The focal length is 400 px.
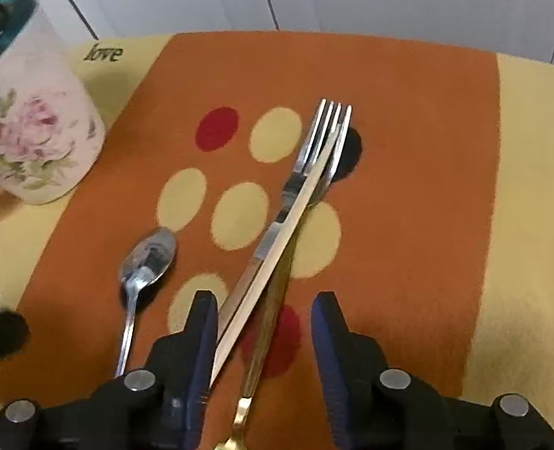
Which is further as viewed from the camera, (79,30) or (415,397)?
(79,30)

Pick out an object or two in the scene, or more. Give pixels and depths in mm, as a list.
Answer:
- silver fork [304, 184]: 205 mm
- gold fork [244, 398]: 167 mm

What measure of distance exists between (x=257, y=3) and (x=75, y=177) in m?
0.47

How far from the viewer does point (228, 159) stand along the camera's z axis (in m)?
0.24

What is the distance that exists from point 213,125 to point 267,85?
4.6 centimetres

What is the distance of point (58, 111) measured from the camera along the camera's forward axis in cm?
21.8

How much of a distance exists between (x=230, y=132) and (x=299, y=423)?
173 millimetres

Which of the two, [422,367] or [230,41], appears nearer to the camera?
[422,367]

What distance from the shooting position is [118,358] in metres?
0.19

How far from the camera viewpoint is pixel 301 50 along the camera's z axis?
268 millimetres

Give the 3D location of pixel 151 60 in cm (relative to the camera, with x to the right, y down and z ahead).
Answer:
(-10.6, -14.1, 31.0)

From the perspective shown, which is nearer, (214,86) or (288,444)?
(288,444)

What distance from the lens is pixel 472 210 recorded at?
184 mm

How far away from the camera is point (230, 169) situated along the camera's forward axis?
231 mm

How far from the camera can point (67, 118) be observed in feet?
0.75

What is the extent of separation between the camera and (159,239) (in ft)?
0.72

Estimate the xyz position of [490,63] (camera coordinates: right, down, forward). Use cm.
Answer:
(14.3, -10.4, 22.2)

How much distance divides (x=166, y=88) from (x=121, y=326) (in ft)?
0.59
